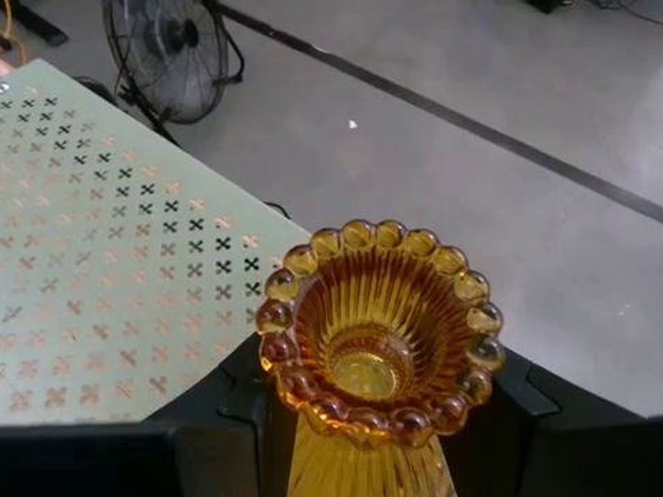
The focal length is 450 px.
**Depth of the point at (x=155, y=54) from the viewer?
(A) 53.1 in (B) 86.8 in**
A

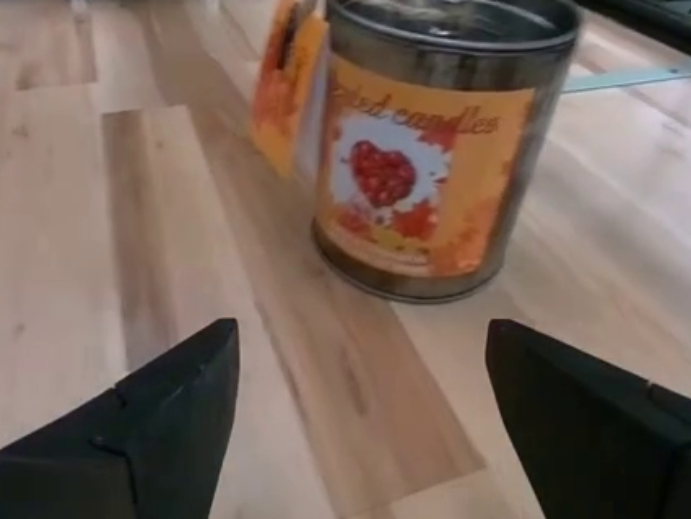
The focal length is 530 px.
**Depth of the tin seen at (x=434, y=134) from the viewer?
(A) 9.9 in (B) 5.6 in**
B

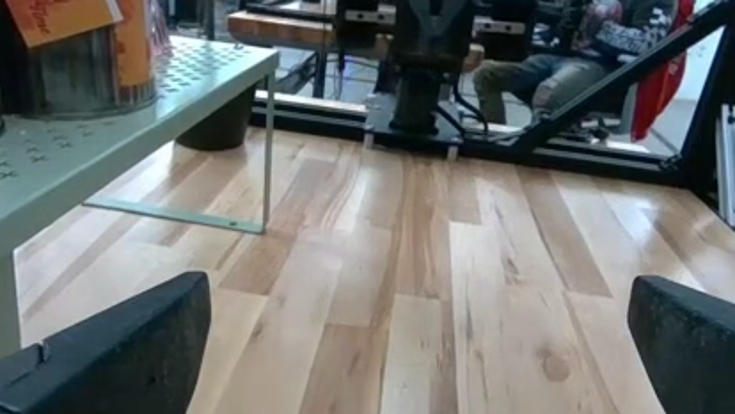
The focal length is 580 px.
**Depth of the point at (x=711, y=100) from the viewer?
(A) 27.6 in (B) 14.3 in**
A

